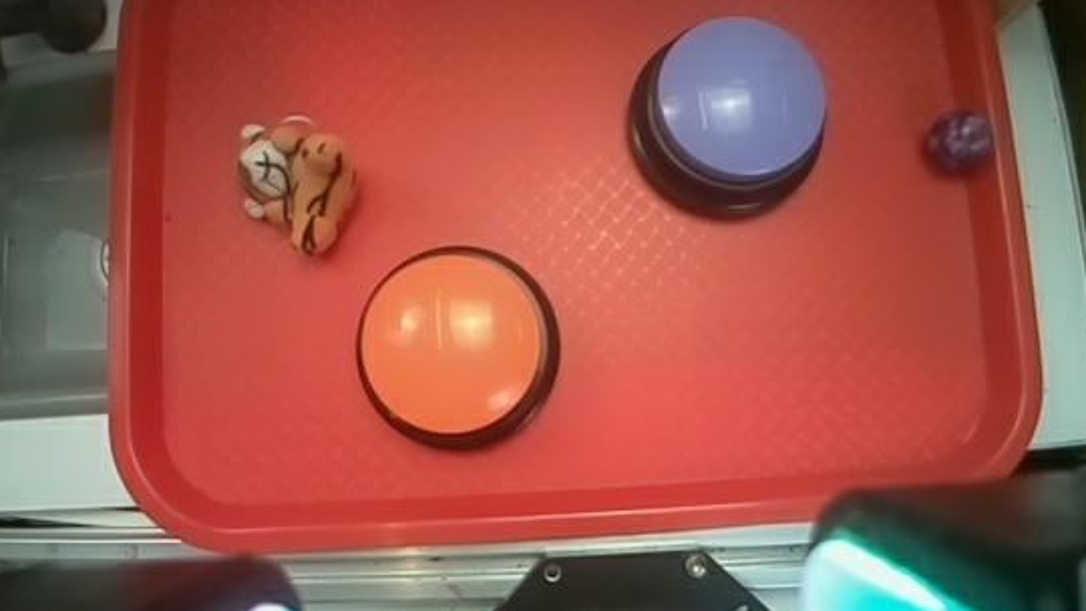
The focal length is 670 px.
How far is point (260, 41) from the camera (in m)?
0.33
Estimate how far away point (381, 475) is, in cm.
31.3
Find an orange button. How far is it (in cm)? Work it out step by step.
Location: (459, 334)
Edges: (358, 346), (556, 346)
Apparent span = 556 − 358 = 198 px
Real span ≈ 8.2 cm
Depth = focal length × real span / apparent span = 670 × 8.2 / 198 = 27.7 cm
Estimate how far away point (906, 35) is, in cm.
33.5
